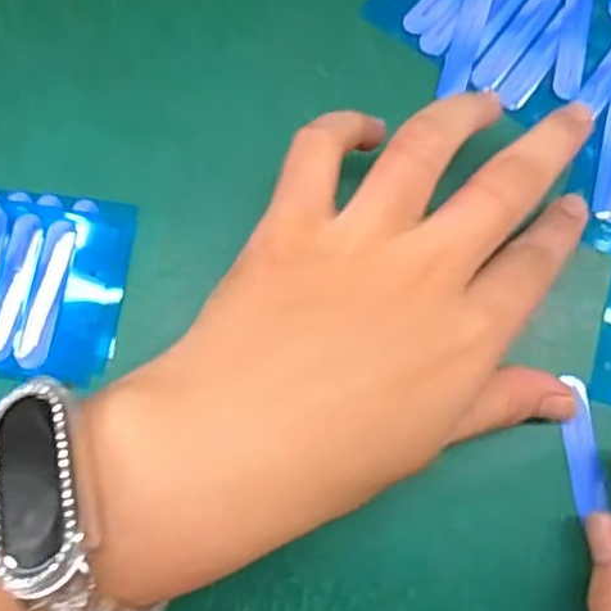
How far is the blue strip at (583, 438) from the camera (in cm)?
26.1
